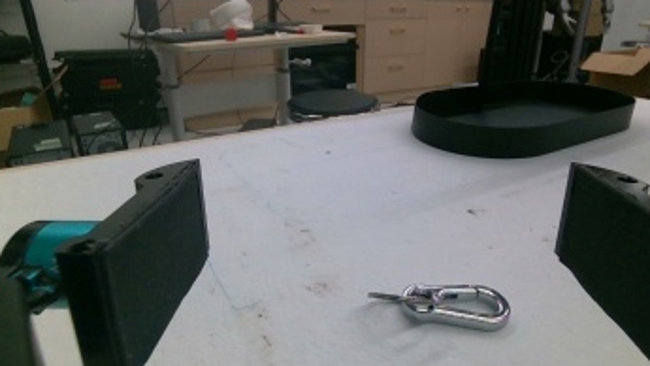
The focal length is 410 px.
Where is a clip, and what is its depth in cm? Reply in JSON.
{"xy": [451, 304], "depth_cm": 19.6}
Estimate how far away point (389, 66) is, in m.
2.982
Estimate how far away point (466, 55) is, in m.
3.290
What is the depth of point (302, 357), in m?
0.167
